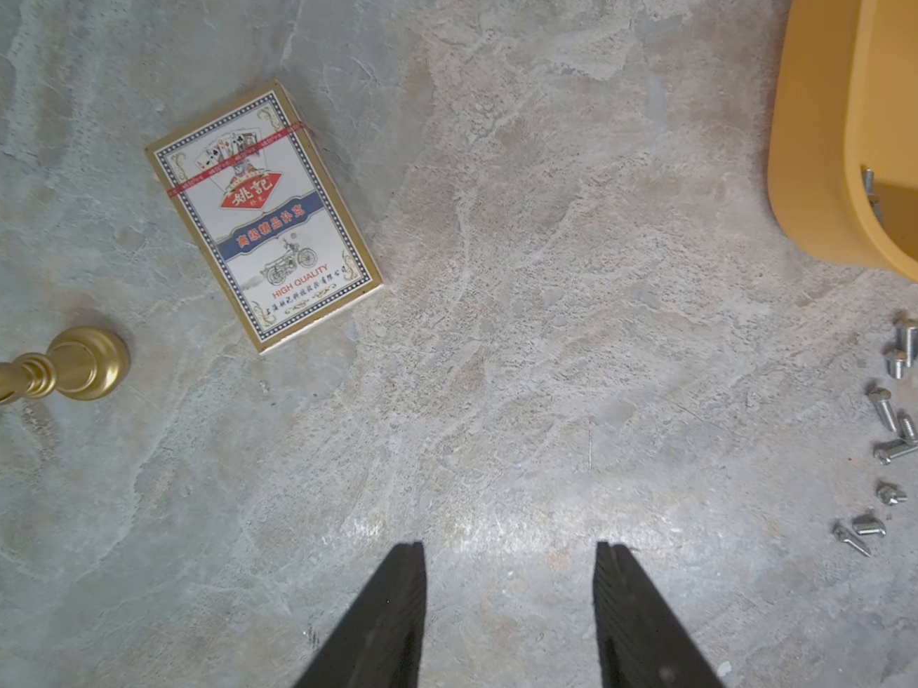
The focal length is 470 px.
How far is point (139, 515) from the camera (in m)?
0.206
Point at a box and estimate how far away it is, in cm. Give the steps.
Pixel: (239, 169)
Edge pixels: (203, 250), (331, 182)
Apparent size = sqrt((331 - 203)^2 + (250 - 182)^2) = 145 px
Actual size: about 5.6 cm
Distance from the camera = focal length * actual size / apparent size = 470 * 5.6 / 145 = 18.2 cm
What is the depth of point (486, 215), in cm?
21.6
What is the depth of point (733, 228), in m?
0.228
